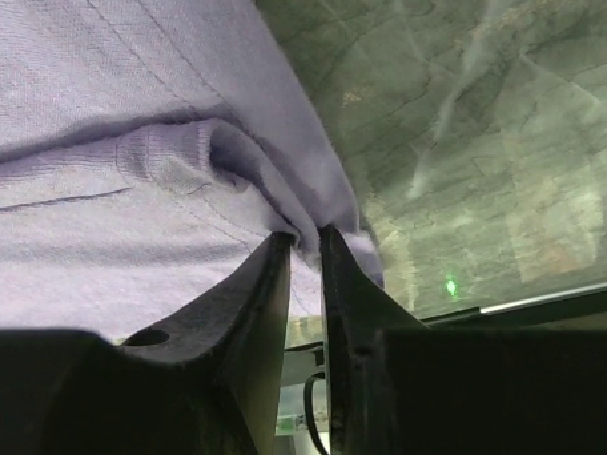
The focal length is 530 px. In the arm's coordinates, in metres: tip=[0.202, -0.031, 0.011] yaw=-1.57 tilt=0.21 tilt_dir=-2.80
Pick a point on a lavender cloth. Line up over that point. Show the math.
Lavender cloth: pixel (104, 127)
Where the gripper would land: (304, 239)
Offset right in the image: about -0.034 m
Offset up in the image: about 0.061 m
Image right, in the arm's axes = (cos(yaw), sin(yaw)) = (cos(-1.57), sin(-1.57)) = (0.001, -1.000)
Image up, in the arm's axes = (-sin(yaw), cos(yaw)) = (1.000, 0.001)
Move = offset right * image right + offset up * image up = -0.034 * (0.001, -1.000) + 0.061 * (1.000, 0.001) = (0.061, 0.034) m
Target = tip + move = (0.202, -0.031) + (0.061, 0.034) = (0.263, 0.003) m
Distance to move = sqrt(0.061^2 + 0.034^2) = 0.070 m
Lined up before the move (within 0.02 m)? 0.070 >= 0.02, so no
